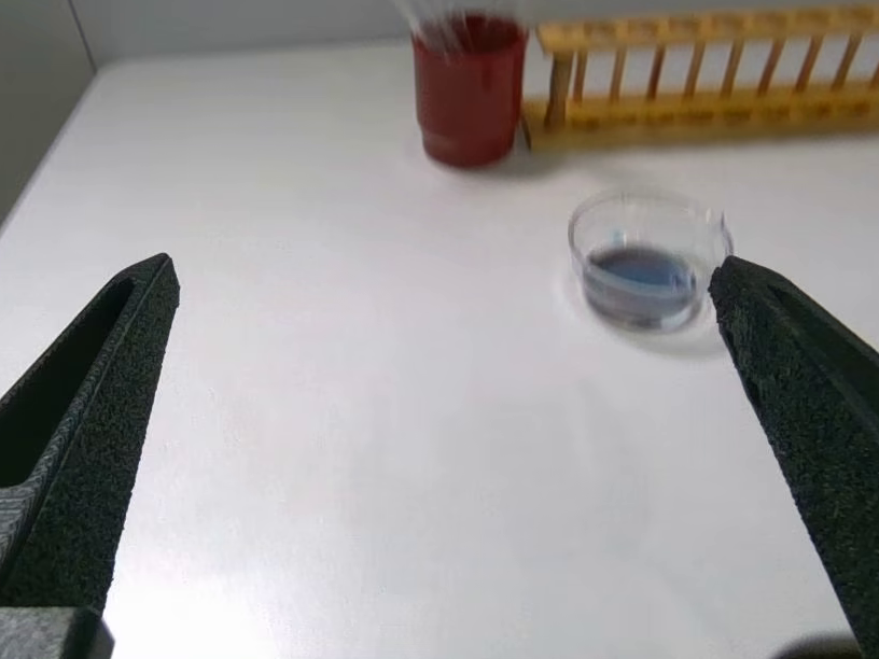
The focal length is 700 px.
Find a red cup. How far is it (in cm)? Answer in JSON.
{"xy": [469, 76], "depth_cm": 46.5}
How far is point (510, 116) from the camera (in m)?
0.50
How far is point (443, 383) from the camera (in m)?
0.37
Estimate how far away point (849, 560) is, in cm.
8.5
